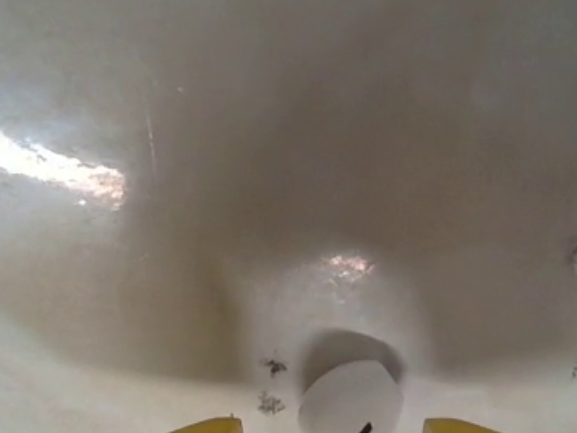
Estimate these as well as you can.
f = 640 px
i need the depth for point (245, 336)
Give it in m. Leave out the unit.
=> 0.099
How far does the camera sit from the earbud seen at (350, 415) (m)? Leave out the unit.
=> 0.094
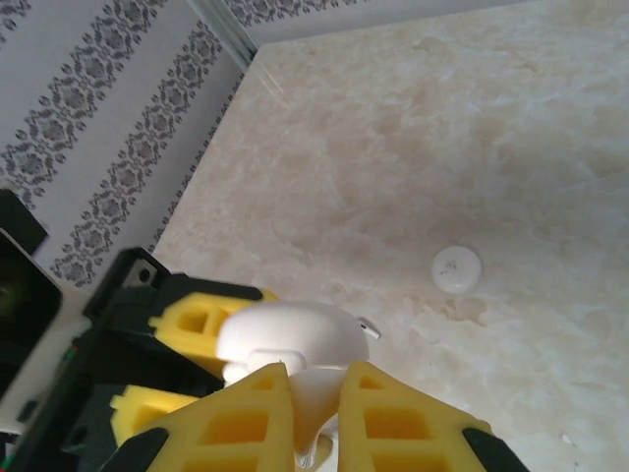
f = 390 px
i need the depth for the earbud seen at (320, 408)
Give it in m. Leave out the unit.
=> 0.089
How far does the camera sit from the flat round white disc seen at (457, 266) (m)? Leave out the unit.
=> 0.384
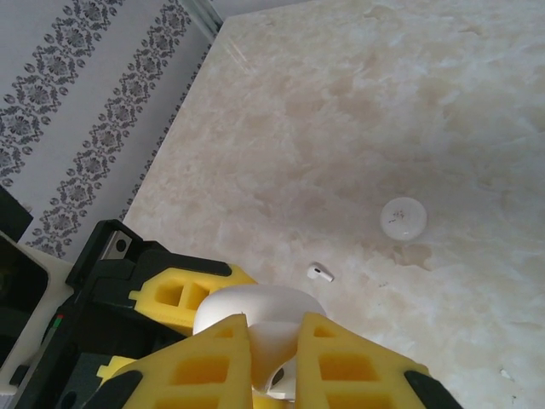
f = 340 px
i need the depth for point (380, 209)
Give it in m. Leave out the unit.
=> 0.399
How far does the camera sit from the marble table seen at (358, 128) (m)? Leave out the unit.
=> 0.460
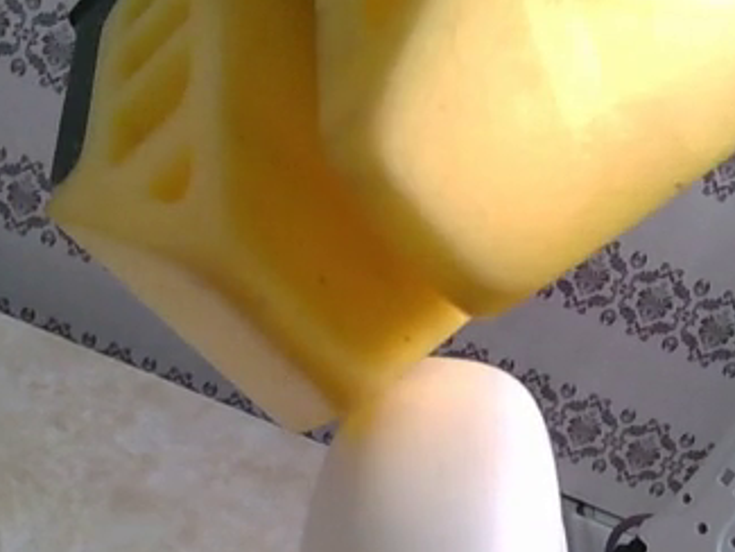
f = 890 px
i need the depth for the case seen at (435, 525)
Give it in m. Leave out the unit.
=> 0.064
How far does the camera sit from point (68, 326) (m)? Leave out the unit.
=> 0.823
